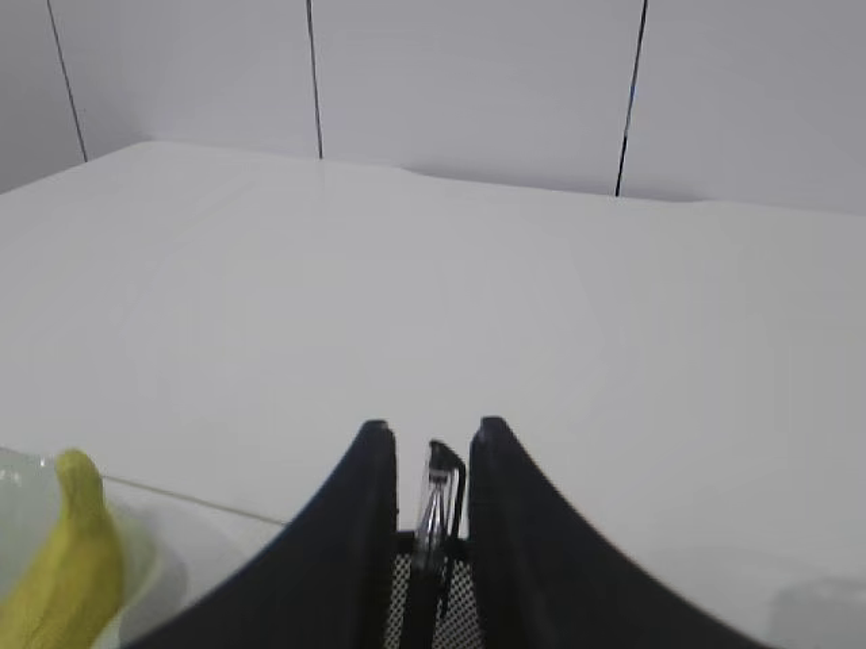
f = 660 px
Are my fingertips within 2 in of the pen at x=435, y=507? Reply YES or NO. NO
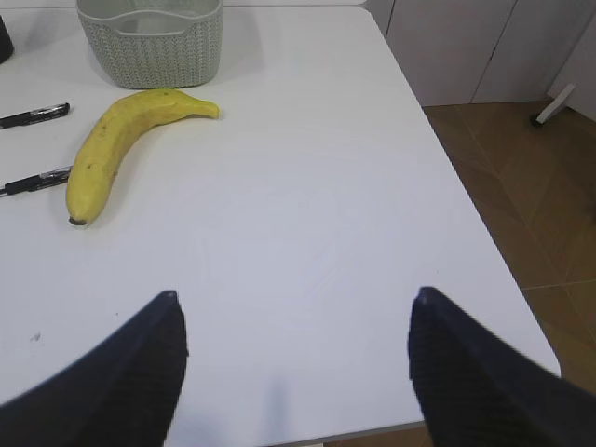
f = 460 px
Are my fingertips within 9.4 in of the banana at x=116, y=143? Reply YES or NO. NO
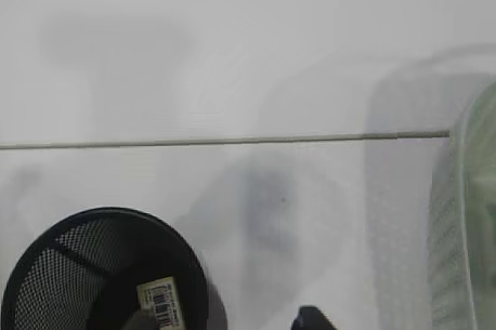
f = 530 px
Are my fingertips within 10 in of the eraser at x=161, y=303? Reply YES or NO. YES
